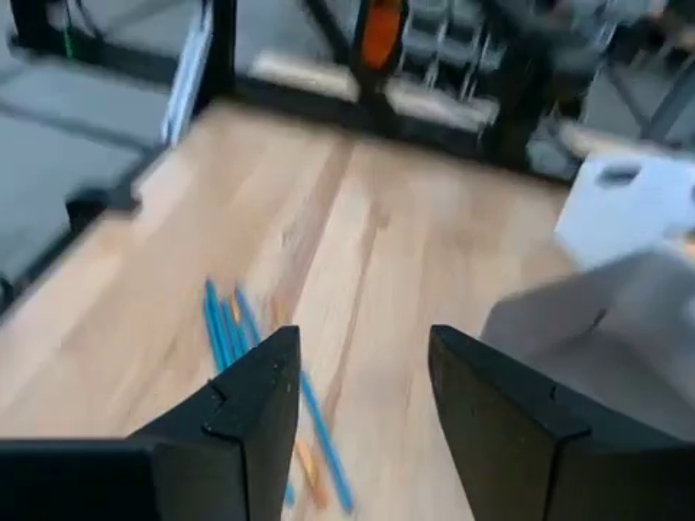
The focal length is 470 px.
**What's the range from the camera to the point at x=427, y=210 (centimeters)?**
It's 49.6 cm away.

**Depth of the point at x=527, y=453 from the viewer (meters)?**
Maybe 0.066 m.

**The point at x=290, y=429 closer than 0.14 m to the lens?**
Yes

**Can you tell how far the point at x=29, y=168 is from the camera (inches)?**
About 68.3 in from the camera.

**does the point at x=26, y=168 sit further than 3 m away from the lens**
No

